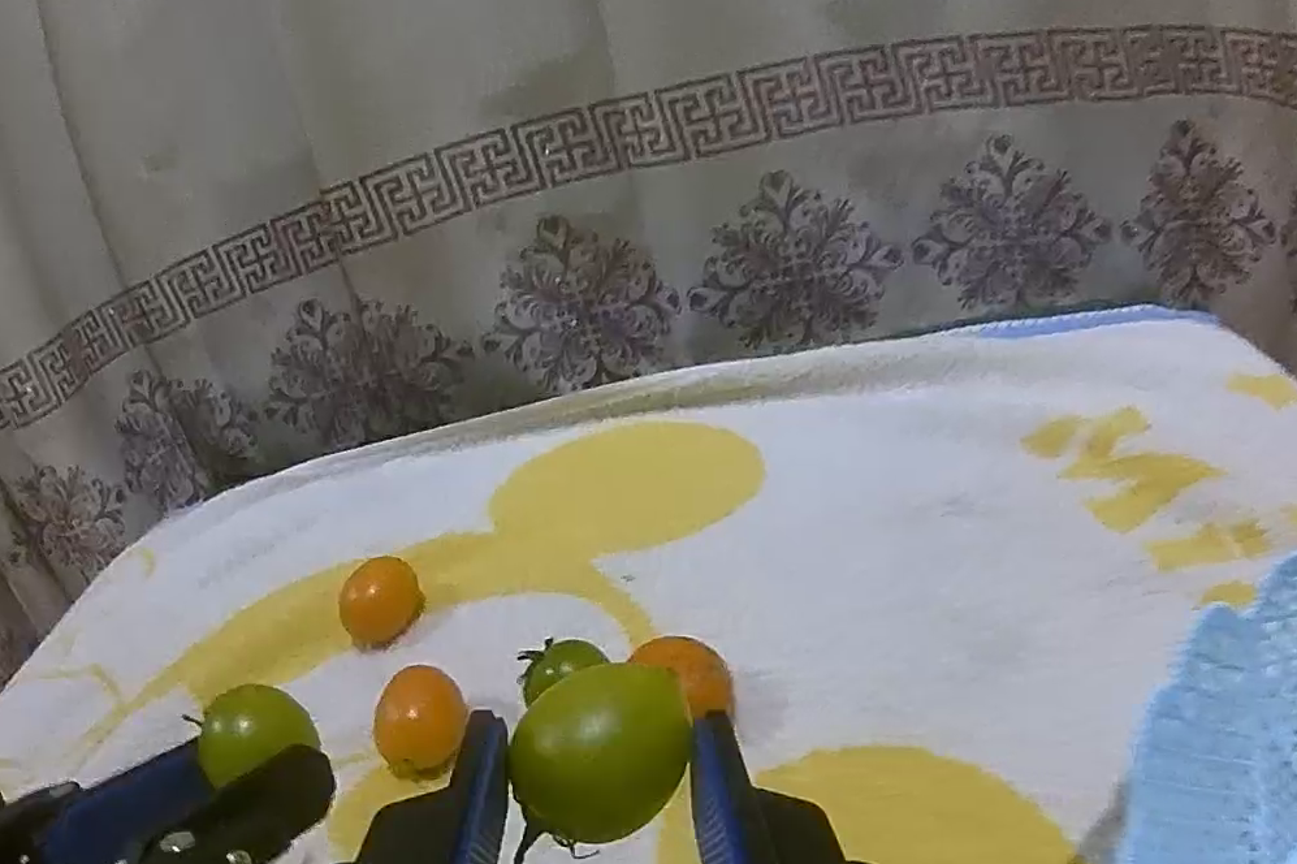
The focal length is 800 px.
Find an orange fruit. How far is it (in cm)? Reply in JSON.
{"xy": [380, 596], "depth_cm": 36.0}
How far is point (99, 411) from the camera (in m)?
0.576
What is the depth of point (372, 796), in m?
0.289
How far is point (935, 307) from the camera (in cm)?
51.4
